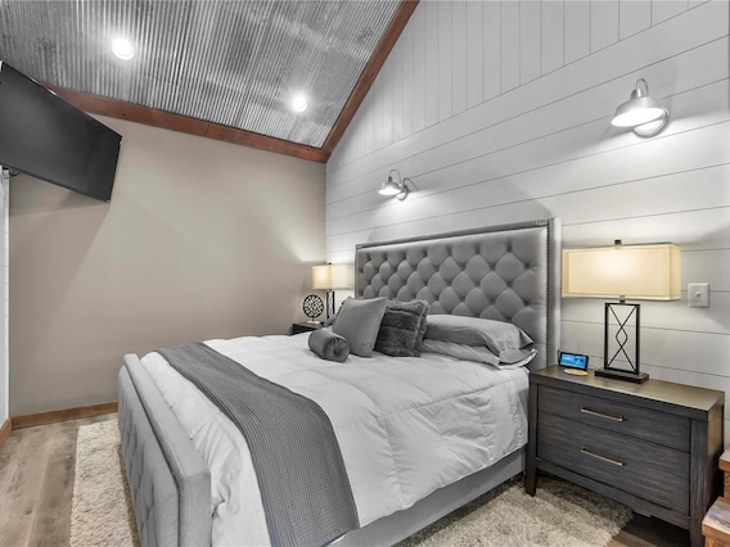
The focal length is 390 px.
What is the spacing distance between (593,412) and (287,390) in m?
1.46

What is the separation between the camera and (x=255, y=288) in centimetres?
425

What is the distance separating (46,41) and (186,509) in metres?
3.63

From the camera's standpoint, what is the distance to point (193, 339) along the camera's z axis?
385 cm

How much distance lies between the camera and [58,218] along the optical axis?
3.22 m

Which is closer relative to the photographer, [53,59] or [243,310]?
[53,59]

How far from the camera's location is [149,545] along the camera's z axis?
4.03 feet

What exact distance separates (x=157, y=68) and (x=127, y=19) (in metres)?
0.41

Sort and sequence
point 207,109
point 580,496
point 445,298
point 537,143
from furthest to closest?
point 207,109 → point 445,298 → point 537,143 → point 580,496

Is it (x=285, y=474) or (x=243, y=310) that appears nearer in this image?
(x=285, y=474)

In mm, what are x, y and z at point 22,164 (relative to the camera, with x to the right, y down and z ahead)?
(-2257, -715, 2491)

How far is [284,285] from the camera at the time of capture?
446 cm

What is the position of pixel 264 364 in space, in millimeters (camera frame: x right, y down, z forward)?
(-578, 517, 2208)

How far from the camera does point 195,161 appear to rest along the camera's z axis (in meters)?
3.90

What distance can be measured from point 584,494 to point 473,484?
0.71m

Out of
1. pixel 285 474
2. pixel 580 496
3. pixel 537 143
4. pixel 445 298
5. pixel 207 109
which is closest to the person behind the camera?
pixel 285 474

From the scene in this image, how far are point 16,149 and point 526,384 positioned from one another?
3.49 meters

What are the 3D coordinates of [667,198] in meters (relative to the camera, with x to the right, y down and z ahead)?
(1.58, -0.39, 2.11)

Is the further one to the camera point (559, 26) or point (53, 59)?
point (53, 59)

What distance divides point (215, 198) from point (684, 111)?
12.2ft

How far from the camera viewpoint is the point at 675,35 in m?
2.07

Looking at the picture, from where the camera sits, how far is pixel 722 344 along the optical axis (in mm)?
1937

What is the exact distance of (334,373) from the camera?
6.66 feet
